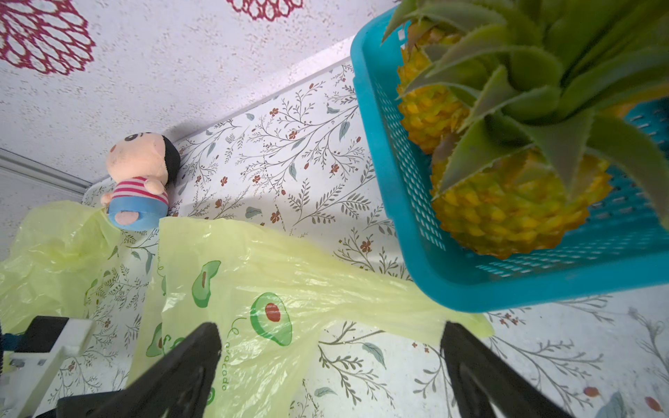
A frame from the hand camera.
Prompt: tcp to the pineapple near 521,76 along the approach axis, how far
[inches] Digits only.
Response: 1.5

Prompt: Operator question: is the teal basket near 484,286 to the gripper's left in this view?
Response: no

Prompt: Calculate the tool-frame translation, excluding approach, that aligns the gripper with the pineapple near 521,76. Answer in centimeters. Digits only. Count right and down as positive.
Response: (+7.1, -8.9)

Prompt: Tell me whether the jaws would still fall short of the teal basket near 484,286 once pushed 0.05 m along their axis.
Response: no

